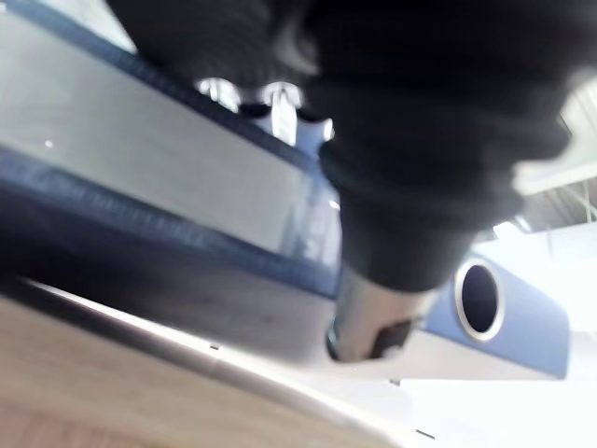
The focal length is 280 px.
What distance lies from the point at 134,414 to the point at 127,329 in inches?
1.39

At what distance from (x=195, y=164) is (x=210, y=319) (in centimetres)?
5.6

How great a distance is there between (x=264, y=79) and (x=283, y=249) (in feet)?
0.144

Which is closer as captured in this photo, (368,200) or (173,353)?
(368,200)

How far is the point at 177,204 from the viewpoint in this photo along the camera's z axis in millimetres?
73

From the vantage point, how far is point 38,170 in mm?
62

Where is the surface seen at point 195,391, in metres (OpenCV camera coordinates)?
(-0.035, 0.051, 0.089)

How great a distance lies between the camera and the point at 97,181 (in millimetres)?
66

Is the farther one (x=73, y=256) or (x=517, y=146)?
(x=73, y=256)

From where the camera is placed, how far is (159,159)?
71 millimetres

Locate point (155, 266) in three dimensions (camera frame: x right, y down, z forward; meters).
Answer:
(-0.043, 0.010, 0.080)

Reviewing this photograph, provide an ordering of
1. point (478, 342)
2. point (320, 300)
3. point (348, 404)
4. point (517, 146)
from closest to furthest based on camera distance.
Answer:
point (517, 146) < point (320, 300) < point (478, 342) < point (348, 404)

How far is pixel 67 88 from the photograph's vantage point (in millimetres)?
63

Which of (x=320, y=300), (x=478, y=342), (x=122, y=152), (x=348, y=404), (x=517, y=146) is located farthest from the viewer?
(x=348, y=404)

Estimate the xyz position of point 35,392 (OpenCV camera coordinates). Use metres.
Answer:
(-0.061, 0.036, 0.062)

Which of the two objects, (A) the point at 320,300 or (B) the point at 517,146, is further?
(A) the point at 320,300

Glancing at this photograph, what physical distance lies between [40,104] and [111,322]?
0.224 feet

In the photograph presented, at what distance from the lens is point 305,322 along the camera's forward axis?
10.1cm

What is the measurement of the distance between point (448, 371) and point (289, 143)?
0.137 metres

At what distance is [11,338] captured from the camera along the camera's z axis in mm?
68

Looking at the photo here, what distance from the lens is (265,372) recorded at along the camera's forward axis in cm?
11.9

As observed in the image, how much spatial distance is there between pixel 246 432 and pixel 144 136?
8.9 centimetres

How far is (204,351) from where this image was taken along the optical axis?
4.38 inches
